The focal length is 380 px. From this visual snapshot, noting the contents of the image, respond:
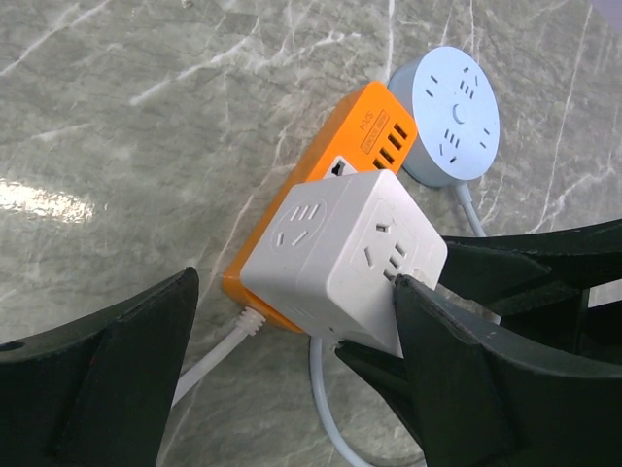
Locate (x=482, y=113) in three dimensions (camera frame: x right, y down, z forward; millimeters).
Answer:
(134, -95, 292)

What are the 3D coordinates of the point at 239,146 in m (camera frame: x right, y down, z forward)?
(-0.041, -0.052, 0.221)

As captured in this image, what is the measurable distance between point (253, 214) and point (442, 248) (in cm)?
10.8

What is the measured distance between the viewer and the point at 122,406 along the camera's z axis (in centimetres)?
9.1

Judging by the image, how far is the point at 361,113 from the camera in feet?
0.75

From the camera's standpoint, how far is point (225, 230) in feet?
0.70

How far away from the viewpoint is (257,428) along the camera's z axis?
0.22 meters

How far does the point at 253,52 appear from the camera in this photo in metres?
0.23

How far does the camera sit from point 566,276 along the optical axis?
0.546 ft

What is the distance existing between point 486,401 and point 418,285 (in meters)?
0.06

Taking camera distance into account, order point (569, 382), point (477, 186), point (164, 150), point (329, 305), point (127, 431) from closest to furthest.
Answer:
point (569, 382)
point (127, 431)
point (329, 305)
point (164, 150)
point (477, 186)

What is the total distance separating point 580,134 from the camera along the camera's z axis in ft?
1.46

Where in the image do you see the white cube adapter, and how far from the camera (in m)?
(341, 259), 0.134 m

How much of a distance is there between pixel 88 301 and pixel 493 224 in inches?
12.68

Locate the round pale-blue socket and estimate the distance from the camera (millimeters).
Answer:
(455, 103), 278 millimeters

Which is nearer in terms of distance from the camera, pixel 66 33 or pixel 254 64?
pixel 66 33

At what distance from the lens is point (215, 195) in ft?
0.70

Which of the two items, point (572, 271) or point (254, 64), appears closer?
point (572, 271)

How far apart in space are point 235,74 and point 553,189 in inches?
14.17
